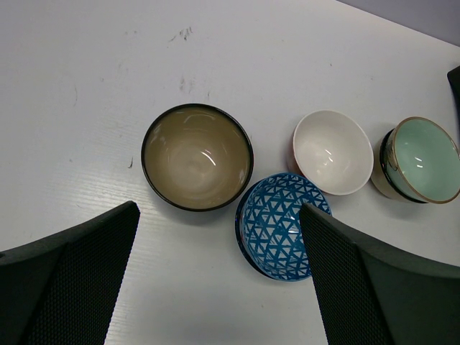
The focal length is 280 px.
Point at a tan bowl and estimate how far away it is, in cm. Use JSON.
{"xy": [197, 158], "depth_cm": 35.7}
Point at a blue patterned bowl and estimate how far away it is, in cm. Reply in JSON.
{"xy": [269, 226], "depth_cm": 35.4}
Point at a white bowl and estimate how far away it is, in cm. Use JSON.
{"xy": [333, 149], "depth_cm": 40.5}
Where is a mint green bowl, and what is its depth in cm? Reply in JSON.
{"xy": [422, 158], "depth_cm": 41.0}
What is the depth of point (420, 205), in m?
0.447
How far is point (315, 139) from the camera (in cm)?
40.4
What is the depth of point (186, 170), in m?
0.352
